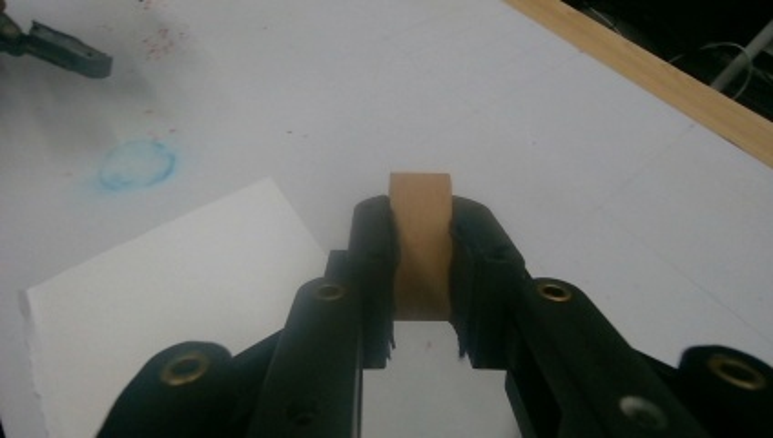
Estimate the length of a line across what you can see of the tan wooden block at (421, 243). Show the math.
Real span ≈ 3.9 cm
Edge pixels: (421, 174), (421, 320)
Span in pixels = 320 - 174 = 146 px
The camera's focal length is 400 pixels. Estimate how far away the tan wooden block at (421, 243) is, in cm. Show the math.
Depth = focal length × real span / span in pixels = 400 × 3.9 / 146 = 10.7 cm
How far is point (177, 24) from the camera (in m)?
0.36
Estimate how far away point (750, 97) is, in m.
1.29
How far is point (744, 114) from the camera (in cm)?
37.1
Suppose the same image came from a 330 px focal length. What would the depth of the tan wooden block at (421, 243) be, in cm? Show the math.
Depth = focal length × real span / span in pixels = 330 × 3.9 / 146 = 8.8 cm
